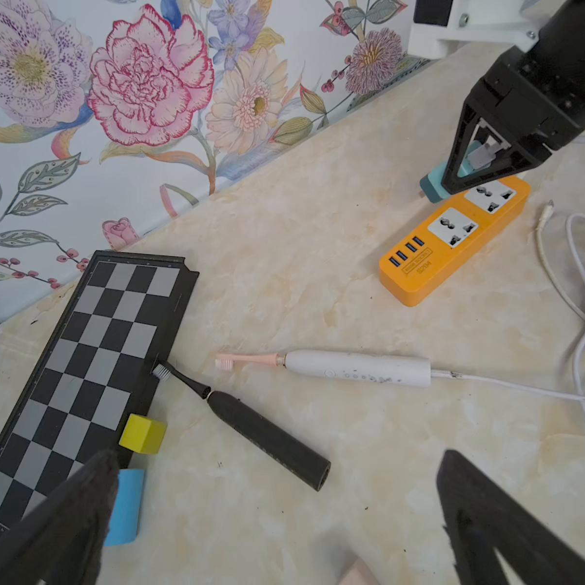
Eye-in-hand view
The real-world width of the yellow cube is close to 40 millimeters.
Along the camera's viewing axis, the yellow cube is 329 millimeters out.
